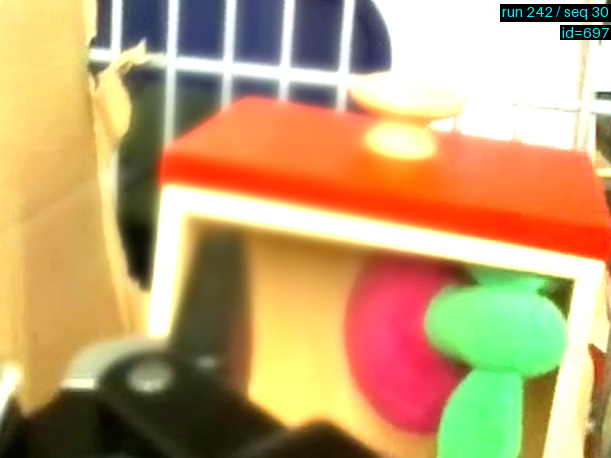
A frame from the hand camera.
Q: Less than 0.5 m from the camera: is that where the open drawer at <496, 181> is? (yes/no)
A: Yes.
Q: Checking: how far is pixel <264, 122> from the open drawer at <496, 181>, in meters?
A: 0.077
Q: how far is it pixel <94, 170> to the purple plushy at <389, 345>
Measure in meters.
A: 0.137
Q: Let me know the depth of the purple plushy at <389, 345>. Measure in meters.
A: 0.310
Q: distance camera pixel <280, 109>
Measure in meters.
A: 0.353
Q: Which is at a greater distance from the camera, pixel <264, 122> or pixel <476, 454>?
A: pixel <264, 122>
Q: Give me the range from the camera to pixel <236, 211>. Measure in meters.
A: 0.277
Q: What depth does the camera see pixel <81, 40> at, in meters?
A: 0.372
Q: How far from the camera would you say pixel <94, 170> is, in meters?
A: 0.387
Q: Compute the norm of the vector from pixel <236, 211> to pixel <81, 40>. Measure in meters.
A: 0.127
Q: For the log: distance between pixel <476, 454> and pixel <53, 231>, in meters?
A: 0.165
